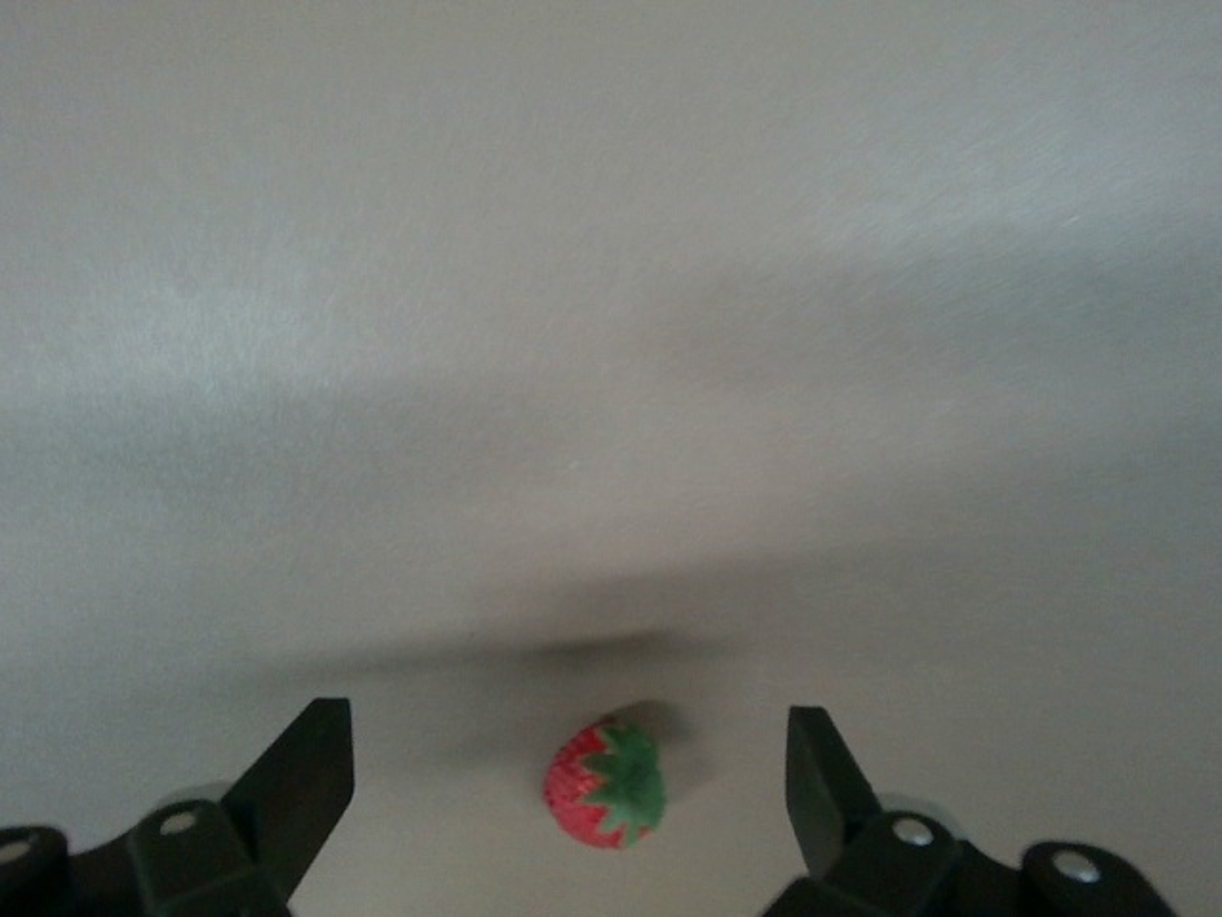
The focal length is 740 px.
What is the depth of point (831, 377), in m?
0.19
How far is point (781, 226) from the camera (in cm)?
18.4
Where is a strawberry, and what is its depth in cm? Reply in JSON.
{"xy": [604, 791], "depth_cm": 19.3}
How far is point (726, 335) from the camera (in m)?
0.19
